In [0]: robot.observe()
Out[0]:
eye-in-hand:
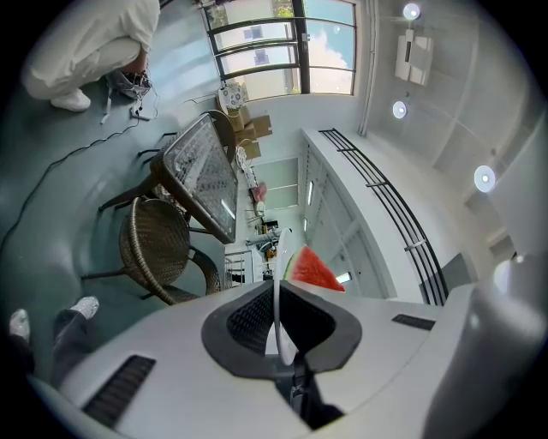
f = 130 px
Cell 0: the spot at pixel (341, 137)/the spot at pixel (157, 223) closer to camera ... spot at pixel (157, 223)
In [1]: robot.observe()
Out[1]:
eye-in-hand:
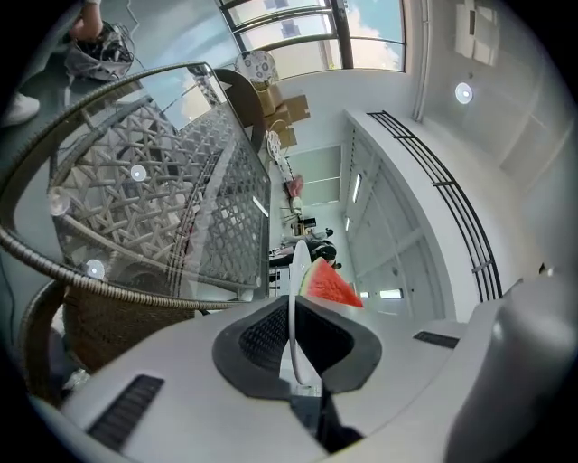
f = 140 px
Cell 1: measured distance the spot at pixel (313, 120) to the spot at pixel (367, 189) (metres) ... 2.41
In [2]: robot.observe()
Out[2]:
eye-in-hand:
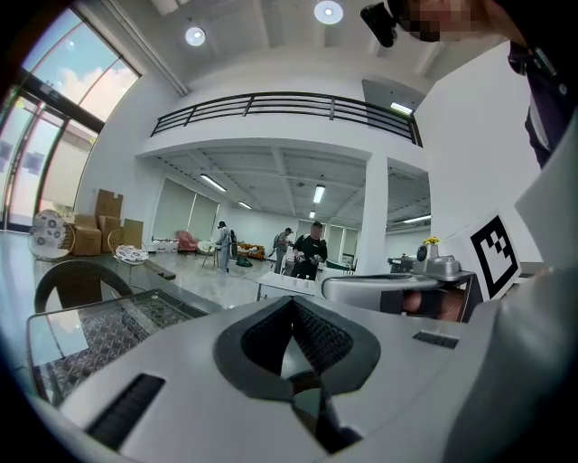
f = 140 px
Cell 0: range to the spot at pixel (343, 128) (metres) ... 3.62
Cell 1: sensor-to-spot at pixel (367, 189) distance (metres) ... 3.29
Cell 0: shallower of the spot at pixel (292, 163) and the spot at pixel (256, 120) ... spot at pixel (256, 120)
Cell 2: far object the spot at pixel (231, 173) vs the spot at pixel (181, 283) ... spot at pixel (231, 173)
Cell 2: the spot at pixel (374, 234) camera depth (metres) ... 1.29
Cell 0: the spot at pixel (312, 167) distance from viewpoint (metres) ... 4.36
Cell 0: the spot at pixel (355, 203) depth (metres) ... 1.90
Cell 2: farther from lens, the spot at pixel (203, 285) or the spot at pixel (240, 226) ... spot at pixel (240, 226)
